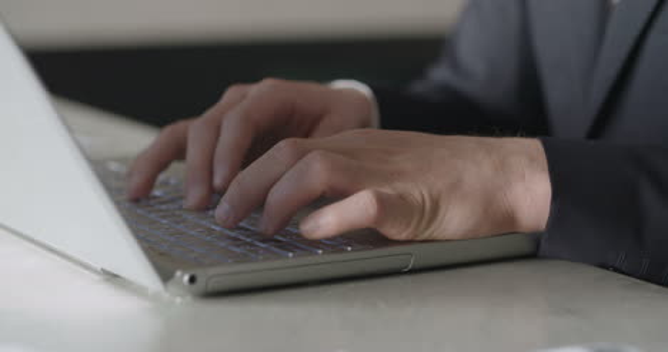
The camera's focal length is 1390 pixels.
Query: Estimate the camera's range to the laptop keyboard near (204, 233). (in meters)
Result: About 0.785 meters.
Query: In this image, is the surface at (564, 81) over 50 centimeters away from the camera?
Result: Yes.
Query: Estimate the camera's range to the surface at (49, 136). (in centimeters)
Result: Approximately 67.7 centimeters.
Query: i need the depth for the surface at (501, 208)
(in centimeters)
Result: Estimated at 79.3 centimeters.
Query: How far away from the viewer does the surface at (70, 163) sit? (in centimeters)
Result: Maybe 67.0 centimeters.
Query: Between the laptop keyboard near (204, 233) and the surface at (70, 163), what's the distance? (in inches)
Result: Estimated: 5.2 inches.
